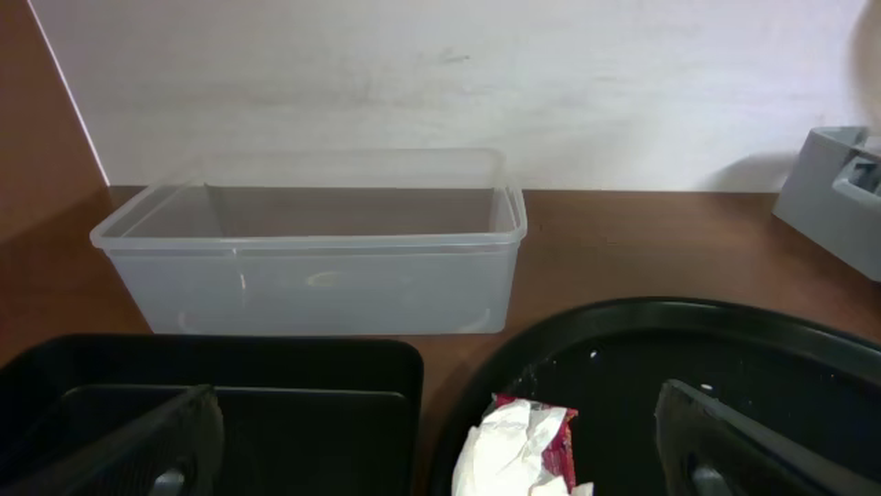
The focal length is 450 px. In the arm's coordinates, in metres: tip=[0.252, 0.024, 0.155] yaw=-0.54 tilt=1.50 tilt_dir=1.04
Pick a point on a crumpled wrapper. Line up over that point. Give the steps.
Crumpled wrapper: at (523, 448)
Spot straight below the gripper: below the picture
Error right in the picture ≈ 0.041 m
Error up in the picture ≈ 0.081 m
Picture right, in the arm's axes = (cos(yaw), sin(yaw)) = (cos(-0.54), sin(-0.54)) = (0.858, -0.514)
Picture up, in the arm's axes = (-sin(yaw), cos(yaw)) = (0.514, 0.858)
Move = error right × picture right + error up × picture up = 0.041 × (0.858, -0.514) + 0.081 × (0.514, 0.858) = (0.077, 0.048) m
Target = tip + move = (0.252, 0.024) + (0.077, 0.048) = (0.329, 0.072) m
Distance to move = √(0.077² + 0.048²) = 0.091 m
Lined up before the move (within 0.02 m)? 0.091 ≥ 0.02, so no
